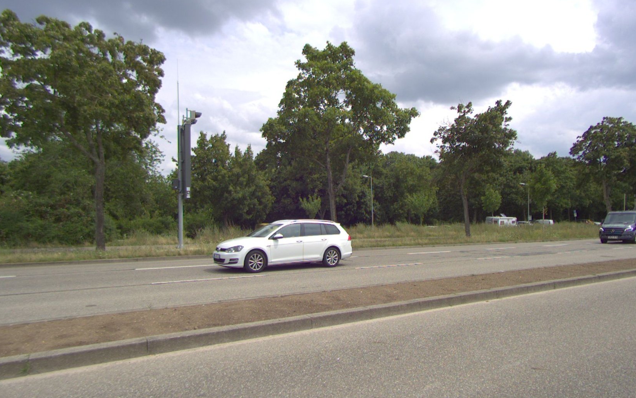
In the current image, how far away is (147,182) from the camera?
23773mm

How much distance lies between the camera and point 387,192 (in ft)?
169

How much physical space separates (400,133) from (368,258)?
34.2 feet

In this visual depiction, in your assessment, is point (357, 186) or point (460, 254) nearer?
point (460, 254)

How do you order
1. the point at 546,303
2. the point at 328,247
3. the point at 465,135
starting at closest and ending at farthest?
the point at 546,303, the point at 328,247, the point at 465,135

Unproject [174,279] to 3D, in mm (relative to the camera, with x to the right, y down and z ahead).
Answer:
(-3366, 1812, 8744)

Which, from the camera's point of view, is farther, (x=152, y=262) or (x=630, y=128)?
(x=630, y=128)

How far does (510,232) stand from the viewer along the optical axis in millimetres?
31587

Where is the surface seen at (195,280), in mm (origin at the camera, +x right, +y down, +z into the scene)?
(-2787, 1769, 8460)

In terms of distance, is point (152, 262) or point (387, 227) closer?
point (152, 262)

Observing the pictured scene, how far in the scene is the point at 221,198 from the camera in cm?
3700

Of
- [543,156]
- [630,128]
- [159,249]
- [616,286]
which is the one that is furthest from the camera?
[543,156]

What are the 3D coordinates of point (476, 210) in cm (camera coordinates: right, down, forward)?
(2928, 206, 7134)

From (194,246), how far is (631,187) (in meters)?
55.7

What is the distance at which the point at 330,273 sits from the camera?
9.88 metres

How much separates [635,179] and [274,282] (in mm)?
56786

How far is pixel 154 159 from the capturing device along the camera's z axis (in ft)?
79.8

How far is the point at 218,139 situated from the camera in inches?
1504

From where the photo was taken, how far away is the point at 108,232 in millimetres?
21198

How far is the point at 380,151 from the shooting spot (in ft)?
81.7

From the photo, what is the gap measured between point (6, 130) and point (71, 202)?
24.3 feet

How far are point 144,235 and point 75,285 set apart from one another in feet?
47.3

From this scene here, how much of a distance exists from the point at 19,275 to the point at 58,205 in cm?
1263
